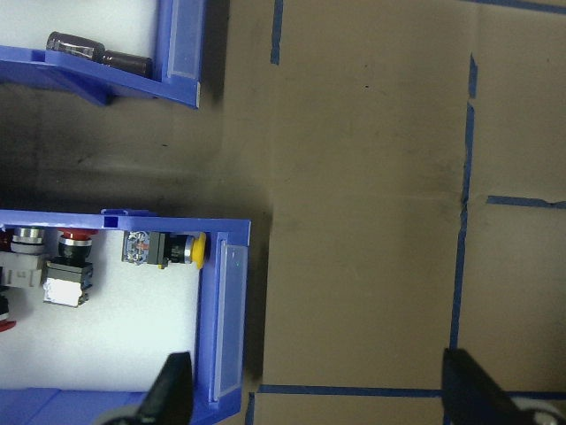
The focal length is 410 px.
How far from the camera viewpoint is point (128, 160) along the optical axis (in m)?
0.45

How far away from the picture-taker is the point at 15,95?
43.6 centimetres

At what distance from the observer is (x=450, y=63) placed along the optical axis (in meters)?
0.48

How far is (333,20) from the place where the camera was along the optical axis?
0.47 metres

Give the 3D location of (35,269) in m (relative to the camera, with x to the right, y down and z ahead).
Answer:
(-0.242, 0.056, 0.393)

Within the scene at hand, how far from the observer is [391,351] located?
484 mm

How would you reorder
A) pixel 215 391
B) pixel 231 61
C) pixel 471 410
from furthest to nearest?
pixel 231 61 > pixel 215 391 > pixel 471 410

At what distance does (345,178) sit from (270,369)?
0.24 metres

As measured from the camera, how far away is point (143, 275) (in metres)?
0.44

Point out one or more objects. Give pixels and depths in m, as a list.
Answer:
- battery box (129, 63): 0.415 m

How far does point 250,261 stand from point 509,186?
322mm

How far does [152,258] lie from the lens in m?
0.40

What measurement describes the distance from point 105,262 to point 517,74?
20.47 inches

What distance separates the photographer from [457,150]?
0.48 m

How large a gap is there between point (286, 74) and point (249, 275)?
0.23m

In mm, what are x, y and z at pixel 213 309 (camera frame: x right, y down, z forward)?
(-69, 93, 388)

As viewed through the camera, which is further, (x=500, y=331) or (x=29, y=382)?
(x=500, y=331)

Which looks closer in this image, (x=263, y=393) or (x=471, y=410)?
(x=471, y=410)
